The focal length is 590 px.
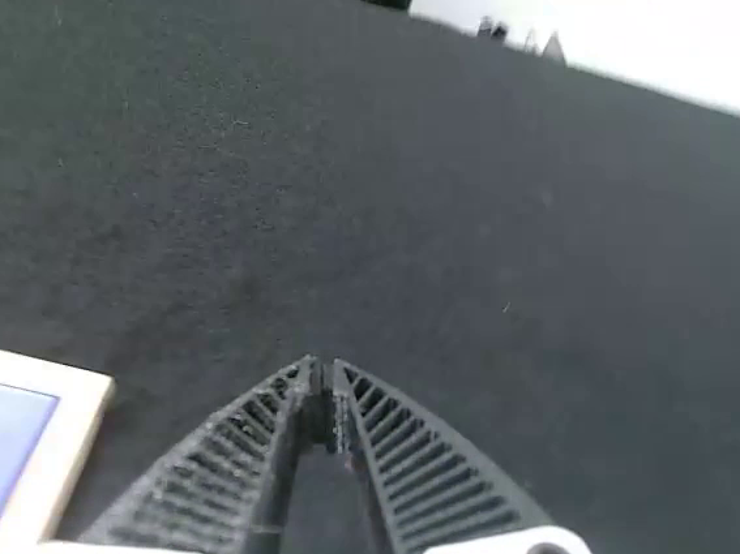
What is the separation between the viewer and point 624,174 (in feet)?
1.02

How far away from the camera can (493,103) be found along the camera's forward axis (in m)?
0.33

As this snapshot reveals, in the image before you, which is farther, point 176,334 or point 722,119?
point 722,119

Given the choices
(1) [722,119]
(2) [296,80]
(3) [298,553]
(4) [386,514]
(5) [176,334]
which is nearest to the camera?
(4) [386,514]

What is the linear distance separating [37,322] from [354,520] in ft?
0.41

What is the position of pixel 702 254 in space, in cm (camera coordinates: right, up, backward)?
(15.7, 1.0, -28.2)

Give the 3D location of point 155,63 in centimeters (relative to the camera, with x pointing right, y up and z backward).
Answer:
(-10.6, 10.6, -29.5)

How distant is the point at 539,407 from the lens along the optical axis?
8.44 inches

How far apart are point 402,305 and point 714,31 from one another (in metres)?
0.88

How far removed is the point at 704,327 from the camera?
9.98 inches

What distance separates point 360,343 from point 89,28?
8.68 inches

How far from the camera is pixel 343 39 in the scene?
340 mm

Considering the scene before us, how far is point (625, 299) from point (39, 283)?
23.1 centimetres

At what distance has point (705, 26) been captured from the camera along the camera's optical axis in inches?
34.03

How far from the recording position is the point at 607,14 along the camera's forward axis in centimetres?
89.8

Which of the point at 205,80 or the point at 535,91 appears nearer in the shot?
the point at 205,80

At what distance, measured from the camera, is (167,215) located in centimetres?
23.9

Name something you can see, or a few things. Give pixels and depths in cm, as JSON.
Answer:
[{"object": "tray", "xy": [43, 424], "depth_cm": 17.7}]
